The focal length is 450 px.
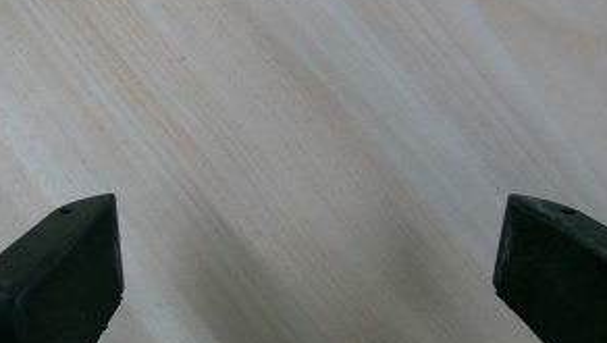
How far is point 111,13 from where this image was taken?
0.131 metres

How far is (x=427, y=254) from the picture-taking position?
0.125 meters

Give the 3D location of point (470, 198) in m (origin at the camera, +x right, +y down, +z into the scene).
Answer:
(0.046, 0.008, 0.127)

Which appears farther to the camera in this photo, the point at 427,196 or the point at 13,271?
the point at 427,196

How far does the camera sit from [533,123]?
0.430ft

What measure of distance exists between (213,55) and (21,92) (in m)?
0.057

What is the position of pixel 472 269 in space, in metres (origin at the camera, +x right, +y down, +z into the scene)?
(0.046, 0.026, 0.125)

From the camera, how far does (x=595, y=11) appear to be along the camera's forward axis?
13.6 centimetres

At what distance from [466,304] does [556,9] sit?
0.088 m

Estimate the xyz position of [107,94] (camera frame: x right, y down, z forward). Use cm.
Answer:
(-5.7, -2.2, 12.7)

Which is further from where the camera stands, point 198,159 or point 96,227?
point 198,159

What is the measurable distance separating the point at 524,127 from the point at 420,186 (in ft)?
0.110

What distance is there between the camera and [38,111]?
0.126 m

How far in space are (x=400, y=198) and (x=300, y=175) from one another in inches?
1.11

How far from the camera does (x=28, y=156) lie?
124mm

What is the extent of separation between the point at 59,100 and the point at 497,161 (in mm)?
126

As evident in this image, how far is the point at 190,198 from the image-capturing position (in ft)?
0.407

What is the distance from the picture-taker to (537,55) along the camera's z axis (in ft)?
0.439

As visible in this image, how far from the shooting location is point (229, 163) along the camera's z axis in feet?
0.414
